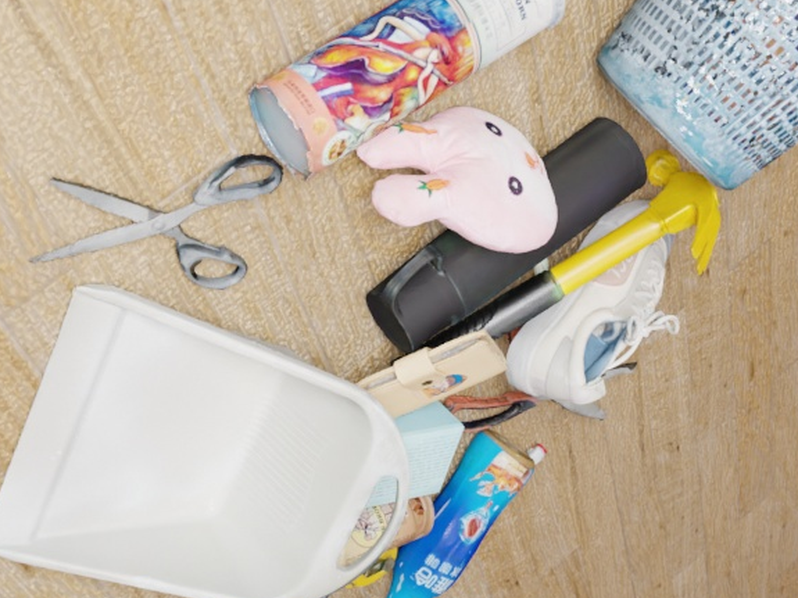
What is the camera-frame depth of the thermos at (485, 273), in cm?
100.1
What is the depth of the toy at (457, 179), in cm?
91.5
